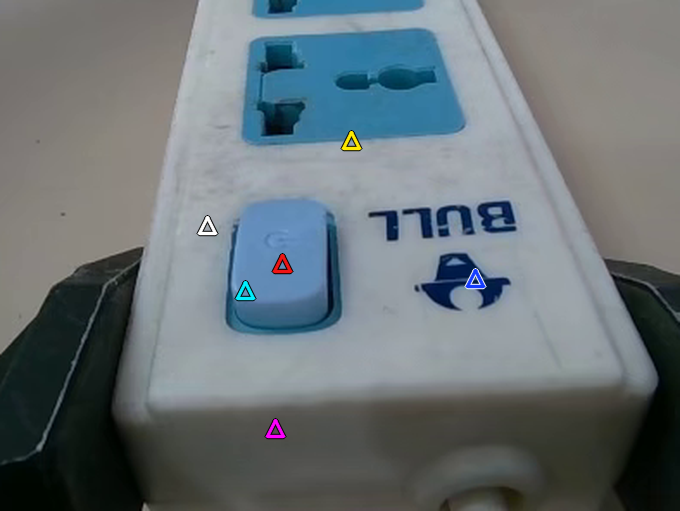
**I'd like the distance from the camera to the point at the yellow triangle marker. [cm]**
9.7 cm

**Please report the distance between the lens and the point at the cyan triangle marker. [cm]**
7.2 cm

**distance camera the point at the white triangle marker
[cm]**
8.5 cm

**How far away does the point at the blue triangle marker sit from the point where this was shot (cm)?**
7.7 cm

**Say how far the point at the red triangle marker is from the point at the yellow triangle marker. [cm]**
2.9 cm

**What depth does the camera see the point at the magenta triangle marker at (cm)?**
6.9 cm

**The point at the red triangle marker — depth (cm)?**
7.5 cm

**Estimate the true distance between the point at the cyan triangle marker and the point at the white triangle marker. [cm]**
1.6 cm

